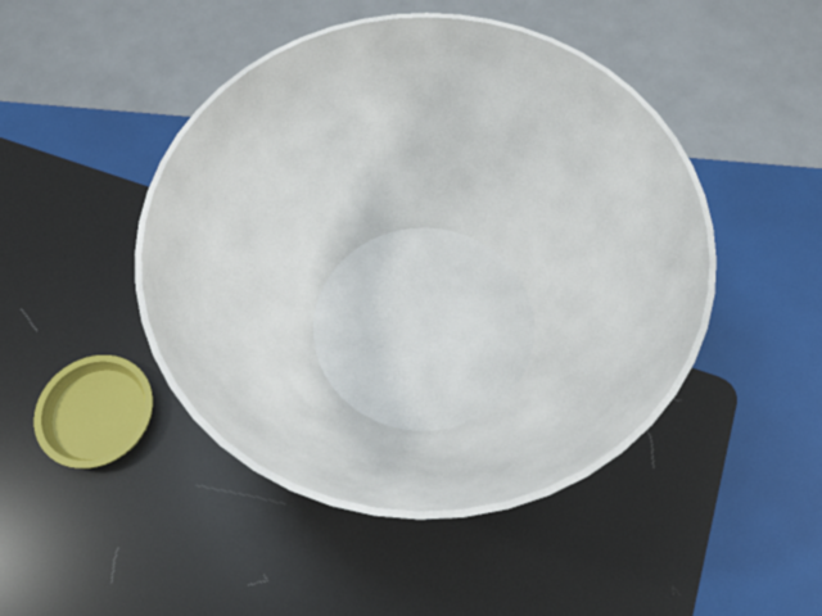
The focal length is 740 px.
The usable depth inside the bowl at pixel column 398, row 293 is 9.7 centimetres.
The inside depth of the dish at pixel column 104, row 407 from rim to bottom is 0.7 centimetres.
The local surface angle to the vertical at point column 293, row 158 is 31 degrees.
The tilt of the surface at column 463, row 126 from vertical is 30 degrees.
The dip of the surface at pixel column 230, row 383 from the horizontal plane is 60 degrees.
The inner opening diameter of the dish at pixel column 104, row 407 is 5.0 centimetres.
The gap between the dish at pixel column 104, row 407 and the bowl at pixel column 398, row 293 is 5.8 centimetres.
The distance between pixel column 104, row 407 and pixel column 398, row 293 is 15.7 centimetres.
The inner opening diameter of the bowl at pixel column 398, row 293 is 22.3 centimetres.
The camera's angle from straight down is 25 degrees.
